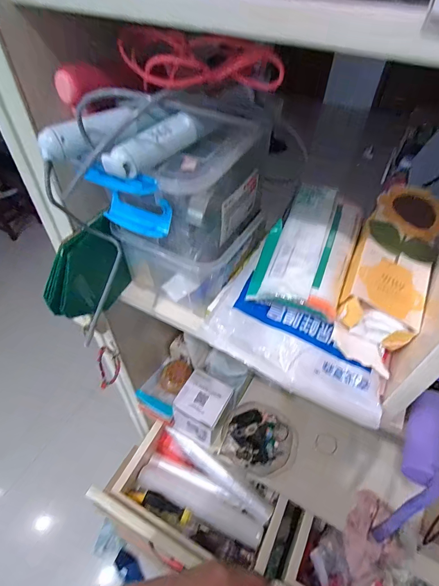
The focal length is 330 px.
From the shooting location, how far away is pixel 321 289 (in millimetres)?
347

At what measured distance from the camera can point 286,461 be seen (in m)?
0.698

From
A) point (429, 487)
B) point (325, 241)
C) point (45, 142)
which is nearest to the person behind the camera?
point (45, 142)

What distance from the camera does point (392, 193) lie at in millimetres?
399

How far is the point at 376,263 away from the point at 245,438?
50.7 centimetres

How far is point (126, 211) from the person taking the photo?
34.2cm

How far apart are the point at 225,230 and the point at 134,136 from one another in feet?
0.491

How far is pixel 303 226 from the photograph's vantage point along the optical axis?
394 millimetres

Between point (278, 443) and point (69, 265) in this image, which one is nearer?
point (69, 265)

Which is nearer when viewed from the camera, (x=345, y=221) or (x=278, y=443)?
(x=345, y=221)

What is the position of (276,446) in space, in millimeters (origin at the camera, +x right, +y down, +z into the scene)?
(123, 330, 700)

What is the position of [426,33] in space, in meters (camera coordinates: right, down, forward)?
(0.095, -0.120, 0.150)

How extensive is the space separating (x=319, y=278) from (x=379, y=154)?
19.4 cm

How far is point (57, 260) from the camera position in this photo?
14.56 inches

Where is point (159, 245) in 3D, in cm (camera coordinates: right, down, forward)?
(-7.3, -5.8, 39.3)

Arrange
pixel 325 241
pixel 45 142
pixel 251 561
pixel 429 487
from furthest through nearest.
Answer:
pixel 251 561 > pixel 325 241 > pixel 429 487 > pixel 45 142

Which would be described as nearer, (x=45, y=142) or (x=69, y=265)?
(x=45, y=142)

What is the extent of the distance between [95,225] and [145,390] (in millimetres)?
452

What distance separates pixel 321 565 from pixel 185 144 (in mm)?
805

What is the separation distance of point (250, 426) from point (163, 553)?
31.0cm

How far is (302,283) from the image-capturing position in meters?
0.345

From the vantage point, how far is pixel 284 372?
35.2 cm

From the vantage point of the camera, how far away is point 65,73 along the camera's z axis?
26.4 cm
